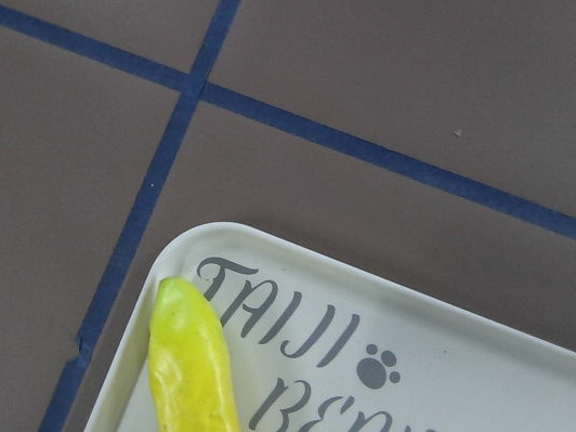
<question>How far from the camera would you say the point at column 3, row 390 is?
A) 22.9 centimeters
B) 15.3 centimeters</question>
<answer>A</answer>
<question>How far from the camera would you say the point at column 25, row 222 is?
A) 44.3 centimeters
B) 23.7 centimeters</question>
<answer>B</answer>
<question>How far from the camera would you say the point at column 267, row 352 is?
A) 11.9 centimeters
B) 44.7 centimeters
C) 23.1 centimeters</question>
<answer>C</answer>
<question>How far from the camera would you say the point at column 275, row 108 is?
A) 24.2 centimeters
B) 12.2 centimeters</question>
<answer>A</answer>
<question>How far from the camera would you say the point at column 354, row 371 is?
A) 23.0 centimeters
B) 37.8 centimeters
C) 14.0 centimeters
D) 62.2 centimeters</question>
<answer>A</answer>
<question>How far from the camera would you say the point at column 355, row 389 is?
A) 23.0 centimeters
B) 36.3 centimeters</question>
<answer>A</answer>
